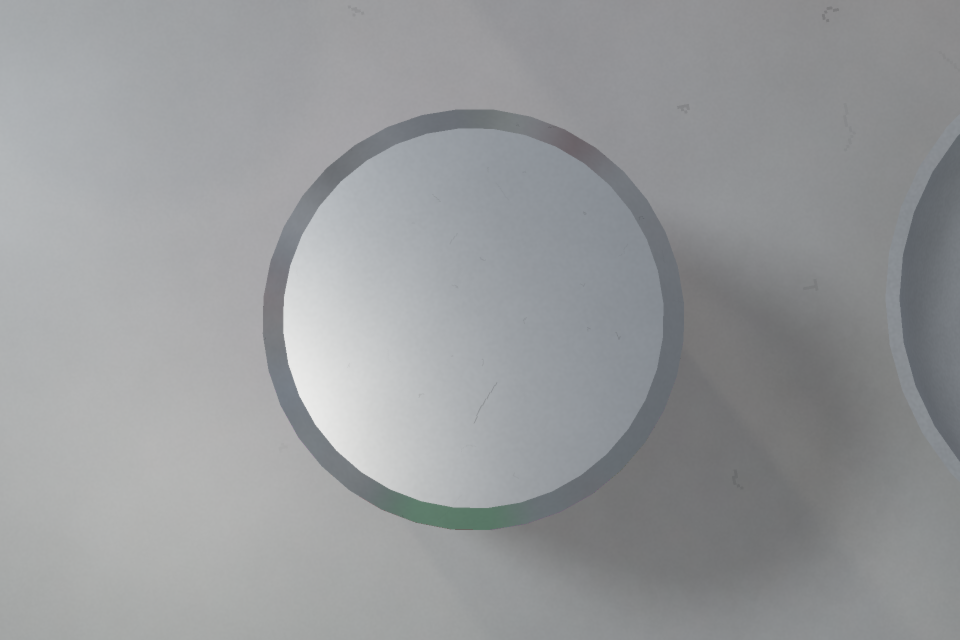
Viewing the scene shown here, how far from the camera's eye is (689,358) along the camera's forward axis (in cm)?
44.2

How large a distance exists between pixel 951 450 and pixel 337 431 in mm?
146

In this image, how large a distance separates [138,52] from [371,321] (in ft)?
0.468

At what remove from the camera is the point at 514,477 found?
0.331 metres

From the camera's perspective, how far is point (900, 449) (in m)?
0.441

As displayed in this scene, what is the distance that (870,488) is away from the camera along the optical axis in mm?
440

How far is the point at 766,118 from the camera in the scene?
44.5 cm

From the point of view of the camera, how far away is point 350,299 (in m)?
0.332

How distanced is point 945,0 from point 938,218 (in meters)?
0.056

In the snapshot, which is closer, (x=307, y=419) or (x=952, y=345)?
(x=307, y=419)

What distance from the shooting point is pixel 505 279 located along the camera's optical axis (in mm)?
332

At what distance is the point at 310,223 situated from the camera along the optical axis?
33.3cm

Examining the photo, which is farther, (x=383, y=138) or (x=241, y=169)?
(x=241, y=169)

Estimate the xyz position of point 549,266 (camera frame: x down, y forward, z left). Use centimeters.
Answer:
(-0.9, 33.2, -1.2)

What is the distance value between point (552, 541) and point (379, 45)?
0.121 metres

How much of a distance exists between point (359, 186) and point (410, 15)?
0.122m

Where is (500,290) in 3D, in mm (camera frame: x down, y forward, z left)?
(-5, 332, -4)

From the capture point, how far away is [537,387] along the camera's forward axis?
33.1 centimetres

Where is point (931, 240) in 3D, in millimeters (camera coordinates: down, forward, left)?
(-18, 426, -100)

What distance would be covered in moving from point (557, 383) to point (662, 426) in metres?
0.114

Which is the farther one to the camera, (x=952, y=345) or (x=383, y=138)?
(x=952, y=345)
